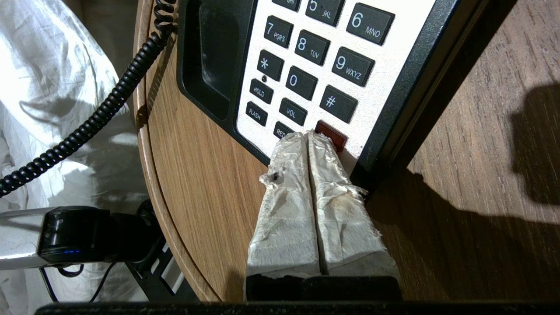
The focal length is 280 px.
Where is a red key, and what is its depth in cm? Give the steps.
Pixel: (331, 134)
Opposite edges: (318, 121), (344, 147)
Apparent size = √((344 − 318)² + (147 − 121)²) = 37 px
Real size ≈ 1.6 cm
Depth = focal length × real size ÷ apparent size = 280 × 1.6 ÷ 37 = 12.1 cm
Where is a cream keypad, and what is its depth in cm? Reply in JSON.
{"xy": [315, 61], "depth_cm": 11.3}
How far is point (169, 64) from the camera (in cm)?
25.8
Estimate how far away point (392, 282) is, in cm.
6.4
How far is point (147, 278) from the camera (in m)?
0.55
